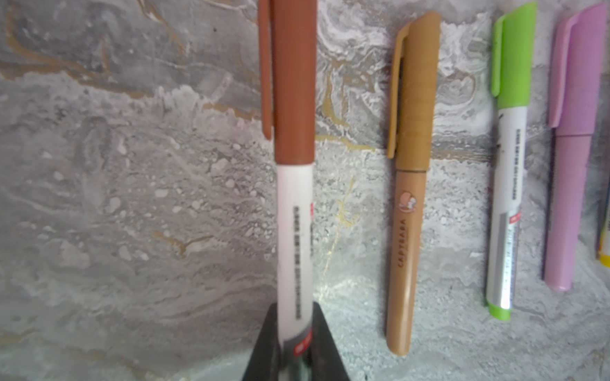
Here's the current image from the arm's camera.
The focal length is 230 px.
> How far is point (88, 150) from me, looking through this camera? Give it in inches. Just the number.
3.0
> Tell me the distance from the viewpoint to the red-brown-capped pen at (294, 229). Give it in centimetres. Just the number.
6.1
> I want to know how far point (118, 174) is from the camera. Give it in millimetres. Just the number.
79
